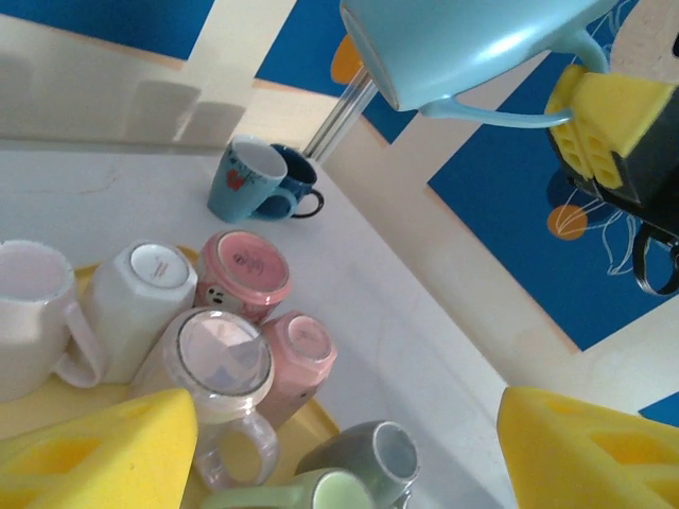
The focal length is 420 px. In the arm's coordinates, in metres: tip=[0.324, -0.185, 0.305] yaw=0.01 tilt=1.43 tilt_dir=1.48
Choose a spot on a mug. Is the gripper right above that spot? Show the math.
Mug: pixel (467, 44)
Where the gripper would land: below the picture
Error right in the picture ≈ 0.012 m
Error up in the picture ≈ 0.134 m
Picture right, in the arm's axes = (cos(yaw), sin(yaw)) = (cos(0.01), sin(0.01)) = (1.000, 0.010)
Picture up, in the arm's axes = (-sin(yaw), cos(yaw)) = (-0.010, 1.000)
Move = error right * picture right + error up * picture up = 0.012 * (1.000, 0.010) + 0.134 * (-0.010, 1.000) = (0.011, 0.134) m
Target = tip + move = (0.324, -0.185) + (0.011, 0.134) = (0.335, -0.051) m
Length of the move = sqrt(0.011^2 + 0.134^2) = 0.134 m
Lined up (within 0.02 m)? 0.134 >= 0.02, so no
